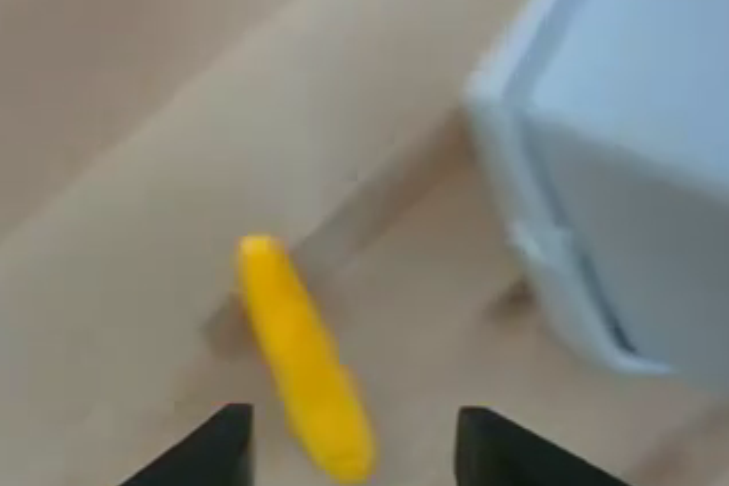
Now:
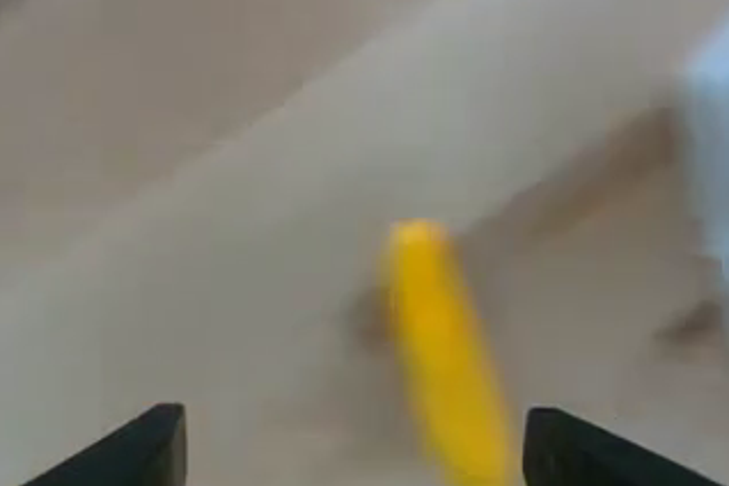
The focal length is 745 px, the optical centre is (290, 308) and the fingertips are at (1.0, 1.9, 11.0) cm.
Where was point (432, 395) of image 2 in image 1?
[291, 389]
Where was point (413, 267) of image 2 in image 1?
[259, 276]
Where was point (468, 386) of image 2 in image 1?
[325, 377]
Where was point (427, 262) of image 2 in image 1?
[270, 271]
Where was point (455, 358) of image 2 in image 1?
[309, 354]
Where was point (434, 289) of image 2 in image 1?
[280, 295]
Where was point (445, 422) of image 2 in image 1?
[306, 411]
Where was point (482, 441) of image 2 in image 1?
[342, 423]
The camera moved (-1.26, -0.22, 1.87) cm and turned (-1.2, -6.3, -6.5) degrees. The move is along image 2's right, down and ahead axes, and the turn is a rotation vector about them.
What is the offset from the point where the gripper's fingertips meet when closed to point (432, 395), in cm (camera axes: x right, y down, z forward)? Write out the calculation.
Same point in image 1: (291, 389)
Lens distortion: small
Corrected for the turn = (291, 389) rotated by (1.2, 6.3, 6.5) degrees = (365, 378)
Disparity in x = 365 - 432 = -67 px
Pixels from centre = 365 - 290 = 75 px
Depth = (focal length · move right - pixels from centre · move ahead) / disparity = (745 · (-1.26) - 75 · 1.87) / (-67) = (-938.7 - 140.25) / (-67) = -1078.95 / (-67) = 16.1 cm
Right of the camera = (x - centre x) · depth / focal length = (432 - 290) · 16.1 / 745 = 3.1 cm
Down from the camera = (y - centre y) · depth / focal length = (395 - 308) · 16.1 / 745 = 1.9 cm
From the fingertips = (right, down, depth) - fingertips = (3.1, 1.9, 16.1) - (1.0, 1.9, 11.0) = (2.1, 0.0, 5.1) cm
Would closing now pinch that exact spot? no
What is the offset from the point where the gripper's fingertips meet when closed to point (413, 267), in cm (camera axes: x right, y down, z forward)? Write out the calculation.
Same point in image 1: (259, 276)
Lens distortion: small
Corrected for the turn = (259, 276) rotated by (1.2, 6.3, 6.5) degrees = (346, 262)
Disparity in x = 346 - 413 = -67 px
Pixels from centre = 346 - 290 = 56 px
Depth = (focal length · move right - pixels from centre · move ahead) / disparity = (745 · (-1.26) - 56 · 1.87) / (-67) = (-938.7 - 104.72) / (-67) = -1043.42 / (-67) = 15.6 cm
Right of the camera = (x - centre x) · depth / focal length = (413 - 290) · 15.6 / 745 = 2.6 cm
Down from the camera = (y - centre y) · depth / focal length = (267 - 308) · 15.6 / 745 = -0.9 cm
From the fingertips = (right, down, depth) - fingertips = (2.6, -0.9, 15.6) - (1.0, 1.9, 11.0) = (1.6, -2.8, 4.6) cm
Would closing now pinch that exact spot? no
